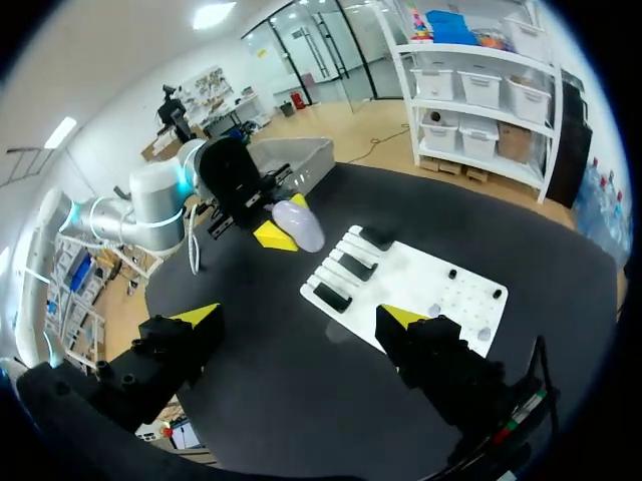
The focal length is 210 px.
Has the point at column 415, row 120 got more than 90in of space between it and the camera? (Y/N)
N.
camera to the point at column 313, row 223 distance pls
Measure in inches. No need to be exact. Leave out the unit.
7
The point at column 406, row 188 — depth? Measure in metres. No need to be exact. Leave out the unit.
0.40
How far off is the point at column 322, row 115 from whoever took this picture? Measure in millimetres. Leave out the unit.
3148
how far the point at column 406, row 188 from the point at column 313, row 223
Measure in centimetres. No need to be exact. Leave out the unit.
31
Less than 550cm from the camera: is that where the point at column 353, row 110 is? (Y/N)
Y.
